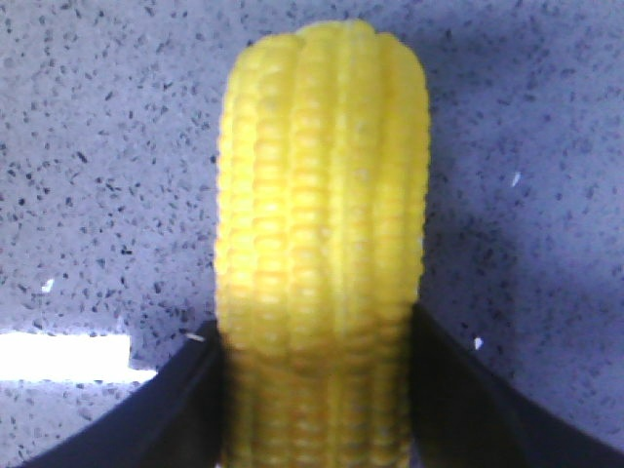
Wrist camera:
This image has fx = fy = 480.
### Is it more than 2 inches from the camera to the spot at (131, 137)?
Yes

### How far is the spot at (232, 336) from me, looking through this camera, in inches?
4 inches

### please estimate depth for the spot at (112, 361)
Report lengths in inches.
5 inches

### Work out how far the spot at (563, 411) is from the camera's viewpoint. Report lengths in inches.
6 inches

